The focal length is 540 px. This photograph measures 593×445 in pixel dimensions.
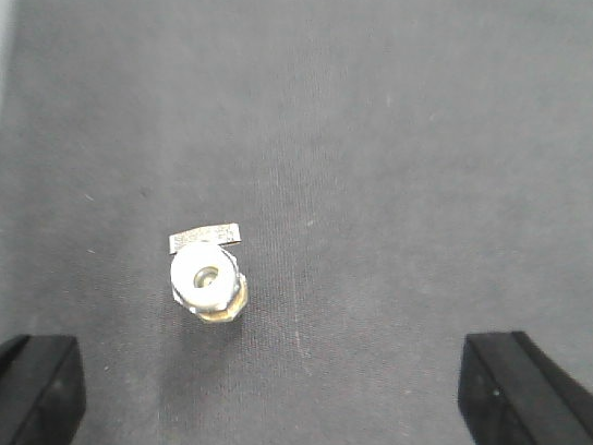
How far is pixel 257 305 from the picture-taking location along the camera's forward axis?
0.386 m

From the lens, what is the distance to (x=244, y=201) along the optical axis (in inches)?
16.11

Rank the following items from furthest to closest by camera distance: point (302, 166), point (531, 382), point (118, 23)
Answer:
1. point (118, 23)
2. point (302, 166)
3. point (531, 382)

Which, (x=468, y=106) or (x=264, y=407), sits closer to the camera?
(x=264, y=407)

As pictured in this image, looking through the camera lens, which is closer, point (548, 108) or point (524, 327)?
point (524, 327)

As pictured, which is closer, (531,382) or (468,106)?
(531,382)

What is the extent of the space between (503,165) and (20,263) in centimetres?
37.3

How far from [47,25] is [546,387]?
1.625ft

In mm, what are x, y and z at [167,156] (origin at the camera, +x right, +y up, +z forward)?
(-102, 52, 421)

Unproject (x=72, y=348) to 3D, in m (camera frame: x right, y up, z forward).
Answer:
(-0.044, -0.025, 0.103)

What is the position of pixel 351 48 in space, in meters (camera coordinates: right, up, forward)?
(0.046, 0.146, 0.453)

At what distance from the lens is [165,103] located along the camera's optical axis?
43.6 cm

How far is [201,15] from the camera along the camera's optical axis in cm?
46.4

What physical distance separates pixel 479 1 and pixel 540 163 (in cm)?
15.4

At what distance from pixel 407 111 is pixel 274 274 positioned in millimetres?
170

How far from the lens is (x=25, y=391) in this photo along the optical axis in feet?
0.296

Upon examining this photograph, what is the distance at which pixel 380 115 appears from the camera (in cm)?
43.4

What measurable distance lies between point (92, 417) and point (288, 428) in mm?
133

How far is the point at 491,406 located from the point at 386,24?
417mm

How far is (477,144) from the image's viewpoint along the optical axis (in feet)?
1.399

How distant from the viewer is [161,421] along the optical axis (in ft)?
1.188

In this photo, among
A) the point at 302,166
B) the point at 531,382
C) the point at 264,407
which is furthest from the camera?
the point at 302,166

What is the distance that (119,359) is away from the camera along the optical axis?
373 millimetres
